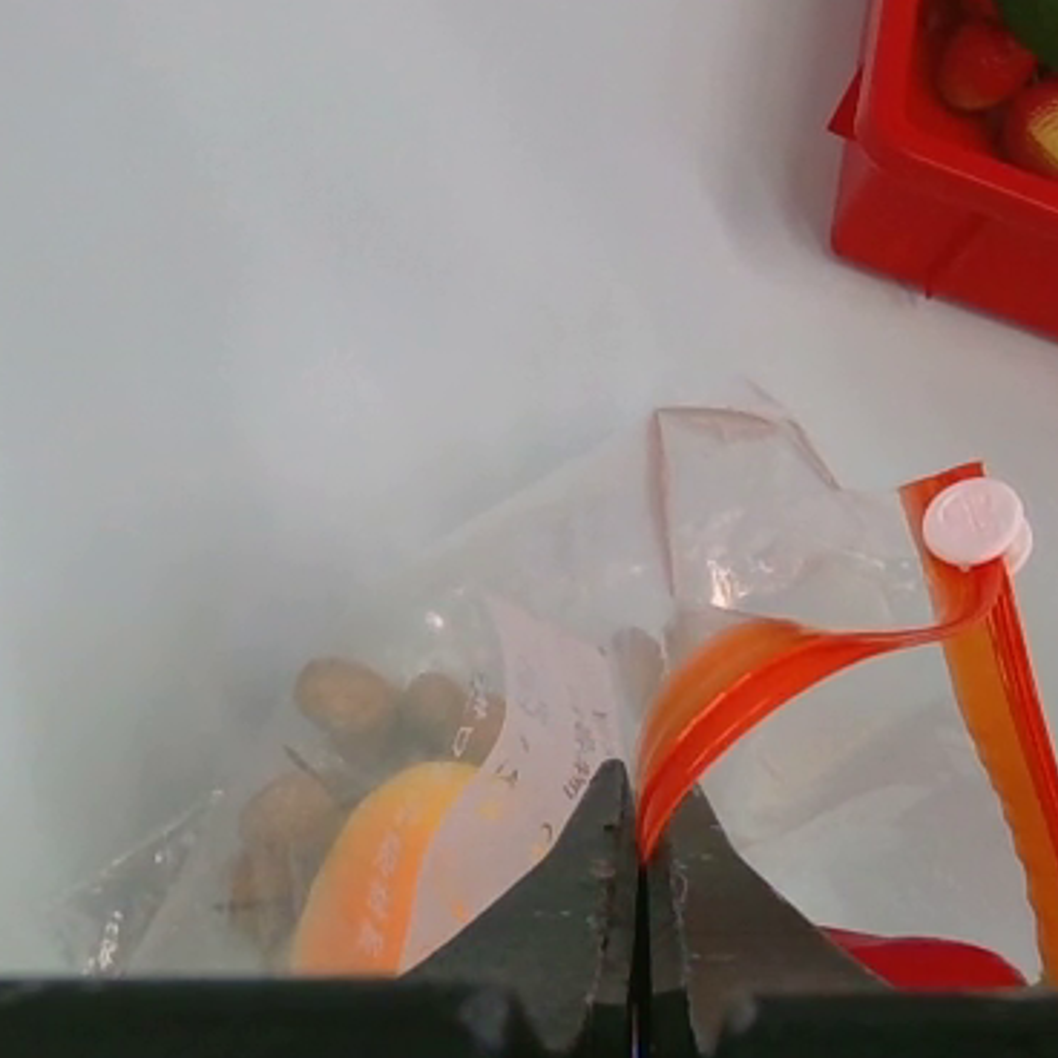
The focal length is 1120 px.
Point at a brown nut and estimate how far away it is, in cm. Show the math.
Pixel: (343, 697)
Edges: (320, 726), (377, 672)
Apparent span = √((377 - 320)² + (726 - 672)²) = 79 px
Real span ≈ 2.3 cm
Distance = focal length · real span / apparent span = 1120 · 2.3 / 79 = 32.6 cm
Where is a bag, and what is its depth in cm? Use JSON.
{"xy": [438, 734], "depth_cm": 33.1}
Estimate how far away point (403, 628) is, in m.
0.35
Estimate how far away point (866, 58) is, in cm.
40.0
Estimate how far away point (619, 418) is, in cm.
40.1
